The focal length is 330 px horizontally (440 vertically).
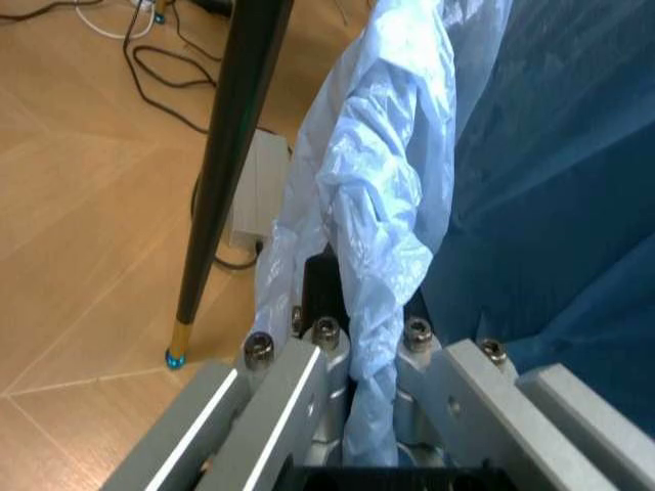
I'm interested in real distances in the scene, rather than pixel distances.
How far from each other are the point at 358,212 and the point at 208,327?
562 mm

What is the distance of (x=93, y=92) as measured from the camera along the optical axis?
28.65 inches

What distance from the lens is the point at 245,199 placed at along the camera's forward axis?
711mm

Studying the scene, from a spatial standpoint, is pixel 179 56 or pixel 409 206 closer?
pixel 409 206

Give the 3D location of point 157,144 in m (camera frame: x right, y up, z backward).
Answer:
(-0.376, 0.175, -0.734)

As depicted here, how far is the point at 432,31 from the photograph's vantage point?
0.116 metres

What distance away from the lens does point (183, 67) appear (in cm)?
88.3

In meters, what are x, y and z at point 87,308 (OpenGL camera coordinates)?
(-0.388, -0.071, -0.535)

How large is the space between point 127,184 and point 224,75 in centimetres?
47.8

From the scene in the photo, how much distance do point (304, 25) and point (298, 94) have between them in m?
0.358

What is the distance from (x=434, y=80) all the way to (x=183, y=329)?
480mm

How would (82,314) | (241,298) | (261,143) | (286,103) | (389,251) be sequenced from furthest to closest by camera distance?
(286,103), (261,143), (241,298), (82,314), (389,251)

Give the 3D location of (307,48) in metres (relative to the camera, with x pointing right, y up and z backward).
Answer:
(-0.068, 0.545, -1.196)

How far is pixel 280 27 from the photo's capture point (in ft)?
0.938

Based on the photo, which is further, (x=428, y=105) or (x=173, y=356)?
(x=173, y=356)

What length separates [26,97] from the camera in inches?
25.82

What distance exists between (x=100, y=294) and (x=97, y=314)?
2.8 centimetres

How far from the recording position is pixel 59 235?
56.7 centimetres

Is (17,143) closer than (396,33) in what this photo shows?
No

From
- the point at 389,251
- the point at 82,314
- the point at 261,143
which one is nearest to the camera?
the point at 389,251

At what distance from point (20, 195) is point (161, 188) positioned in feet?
0.726

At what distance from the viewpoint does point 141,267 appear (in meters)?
0.600

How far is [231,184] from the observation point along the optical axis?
36.1 cm
